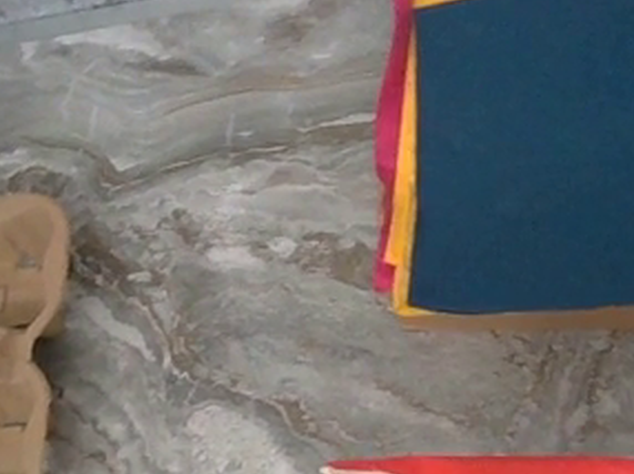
Seen from the camera, the spot at pixel (256, 428) lies at a depth of 47.3 centimetres.
The camera sees the spot at pixel (74, 227) at a depth of 57.2 centimetres.
The distance between the lens and the spot at pixel (189, 284) is 52.7 centimetres.
